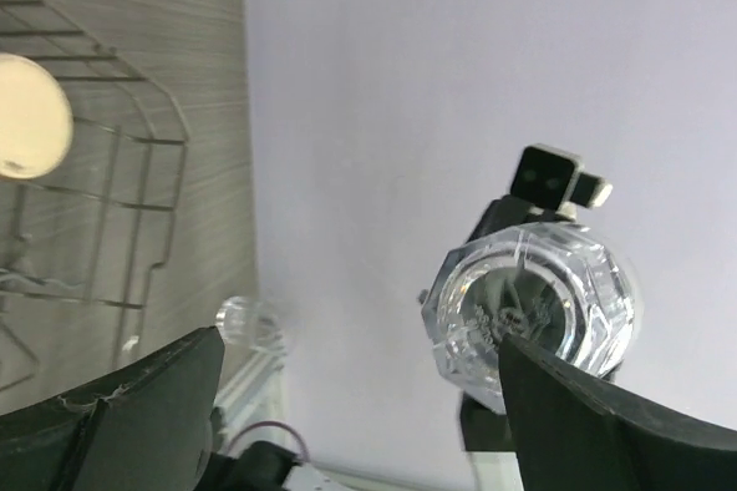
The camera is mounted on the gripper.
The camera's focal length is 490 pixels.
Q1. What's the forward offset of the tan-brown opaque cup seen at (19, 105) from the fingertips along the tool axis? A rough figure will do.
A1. About 15cm.

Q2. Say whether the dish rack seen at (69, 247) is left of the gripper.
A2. Yep.

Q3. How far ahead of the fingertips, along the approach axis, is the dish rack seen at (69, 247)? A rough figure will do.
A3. About 20cm.

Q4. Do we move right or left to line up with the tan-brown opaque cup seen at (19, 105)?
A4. Left.

